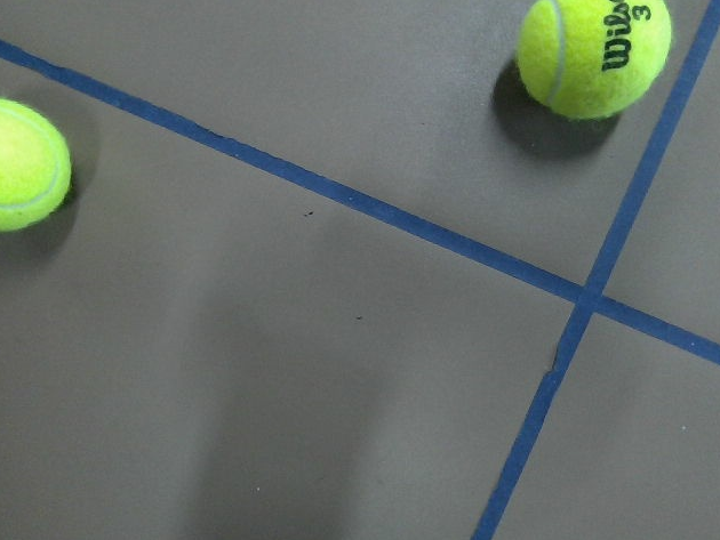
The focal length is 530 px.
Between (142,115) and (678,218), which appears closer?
(678,218)

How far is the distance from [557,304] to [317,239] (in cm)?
13.7

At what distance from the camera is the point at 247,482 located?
300mm

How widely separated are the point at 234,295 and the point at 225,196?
0.056 meters

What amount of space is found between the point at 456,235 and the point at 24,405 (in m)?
0.270

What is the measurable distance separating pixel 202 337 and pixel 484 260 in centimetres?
16.4

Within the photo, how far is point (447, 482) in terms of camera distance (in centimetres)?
29.1

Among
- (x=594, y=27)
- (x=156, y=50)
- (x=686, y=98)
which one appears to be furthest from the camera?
(x=156, y=50)

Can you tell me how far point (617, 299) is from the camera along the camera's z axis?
285mm

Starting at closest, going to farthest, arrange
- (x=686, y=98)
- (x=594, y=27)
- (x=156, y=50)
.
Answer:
(x=594, y=27) < (x=686, y=98) < (x=156, y=50)

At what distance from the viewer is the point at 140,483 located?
30.5 centimetres

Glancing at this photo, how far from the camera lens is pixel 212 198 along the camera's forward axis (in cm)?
30.3

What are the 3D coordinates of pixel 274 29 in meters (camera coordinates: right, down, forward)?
(-0.049, -0.138, 0.301)

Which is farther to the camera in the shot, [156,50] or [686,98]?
[156,50]

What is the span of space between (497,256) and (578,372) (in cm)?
7.7

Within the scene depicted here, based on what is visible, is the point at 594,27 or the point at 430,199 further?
the point at 430,199

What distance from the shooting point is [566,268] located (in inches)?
11.30

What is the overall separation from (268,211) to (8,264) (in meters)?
0.159

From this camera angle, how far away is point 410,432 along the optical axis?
0.293 m

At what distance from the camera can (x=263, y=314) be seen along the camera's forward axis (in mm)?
300

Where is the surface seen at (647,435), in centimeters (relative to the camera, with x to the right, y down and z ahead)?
(15.4, 8.9, 28.3)

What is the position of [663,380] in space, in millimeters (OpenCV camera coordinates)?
(163, 59, 283)

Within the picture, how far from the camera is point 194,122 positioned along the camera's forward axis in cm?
30.4
